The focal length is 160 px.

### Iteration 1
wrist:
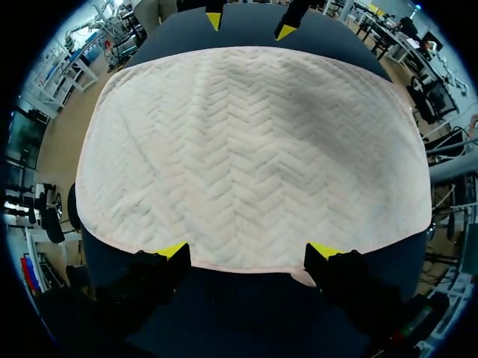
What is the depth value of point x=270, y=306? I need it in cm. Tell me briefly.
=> The range from the camera to point x=270, y=306 is 14.2 cm.

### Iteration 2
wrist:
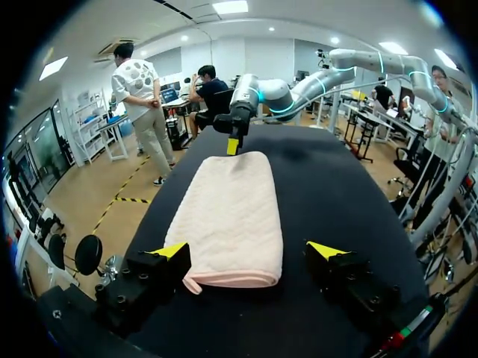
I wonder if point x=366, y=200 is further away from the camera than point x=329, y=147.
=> No
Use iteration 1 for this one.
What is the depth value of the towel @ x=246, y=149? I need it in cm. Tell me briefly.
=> The camera is separated from the towel @ x=246, y=149 by 16.8 cm.
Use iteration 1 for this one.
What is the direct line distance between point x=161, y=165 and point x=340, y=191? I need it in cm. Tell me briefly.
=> Between point x=161, y=165 and point x=340, y=191, the distance is 21.0 cm.
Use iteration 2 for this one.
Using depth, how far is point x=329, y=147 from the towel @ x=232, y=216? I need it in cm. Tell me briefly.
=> The estimated distance from the towel @ x=232, y=216 to point x=329, y=147 is 51.4 cm.
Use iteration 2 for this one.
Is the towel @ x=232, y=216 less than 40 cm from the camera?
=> Yes
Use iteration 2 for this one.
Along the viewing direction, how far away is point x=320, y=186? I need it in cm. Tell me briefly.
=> The distance between the lens and point x=320, y=186 is 39.8 cm.
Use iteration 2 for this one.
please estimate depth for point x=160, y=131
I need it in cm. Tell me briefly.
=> The range from the camera to point x=160, y=131 is 142.7 cm.
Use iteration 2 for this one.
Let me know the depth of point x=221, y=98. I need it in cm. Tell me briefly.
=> The estimated depth of point x=221, y=98 from the camera is 146.6 cm.
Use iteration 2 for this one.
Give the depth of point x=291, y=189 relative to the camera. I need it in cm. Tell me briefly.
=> Relative to the camera, point x=291, y=189 sits at a depth of 39.3 cm.
